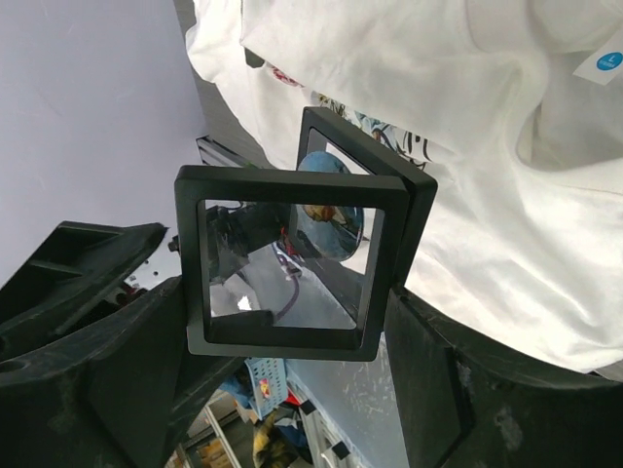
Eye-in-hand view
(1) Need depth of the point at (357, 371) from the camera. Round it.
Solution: Approx. 59 centimeters
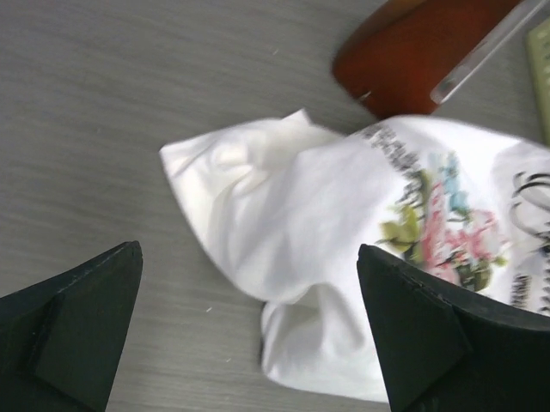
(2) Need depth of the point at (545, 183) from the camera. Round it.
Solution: Approx. 36 centimeters
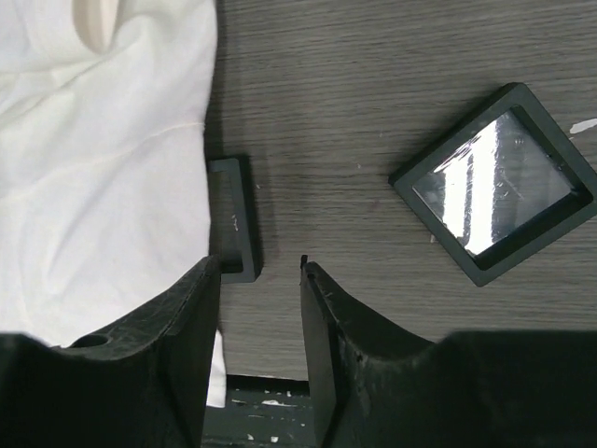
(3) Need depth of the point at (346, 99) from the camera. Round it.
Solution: Approx. 21 centimeters
